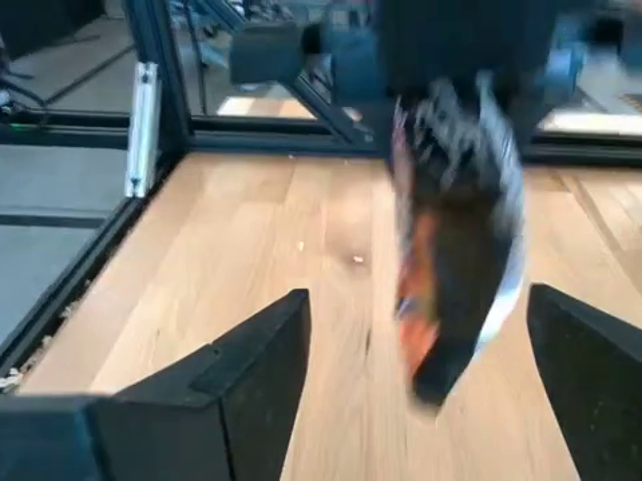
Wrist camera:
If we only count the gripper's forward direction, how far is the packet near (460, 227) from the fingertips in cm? 4.4 cm
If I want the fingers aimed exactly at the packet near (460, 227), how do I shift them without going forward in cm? 1.9 cm right, 0.7 cm up
